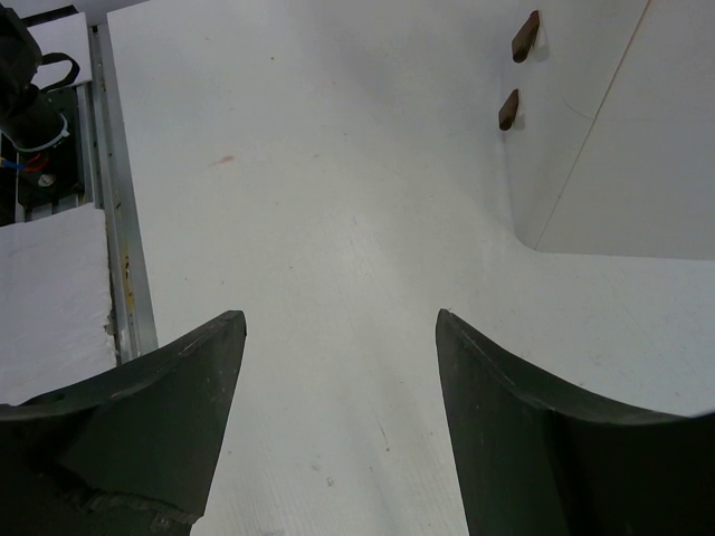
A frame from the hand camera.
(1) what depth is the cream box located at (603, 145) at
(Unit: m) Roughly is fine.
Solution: 0.29 meters, roughly.
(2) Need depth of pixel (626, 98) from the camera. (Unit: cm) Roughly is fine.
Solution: I'd estimate 26 centimeters.
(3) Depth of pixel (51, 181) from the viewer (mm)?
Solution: 494 millimeters, roughly.
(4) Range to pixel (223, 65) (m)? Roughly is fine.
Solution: Maybe 0.59 meters.
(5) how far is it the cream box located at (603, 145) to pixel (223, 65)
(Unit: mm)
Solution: Roughly 499 millimeters in a straight line.
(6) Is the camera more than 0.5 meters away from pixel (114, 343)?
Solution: nope
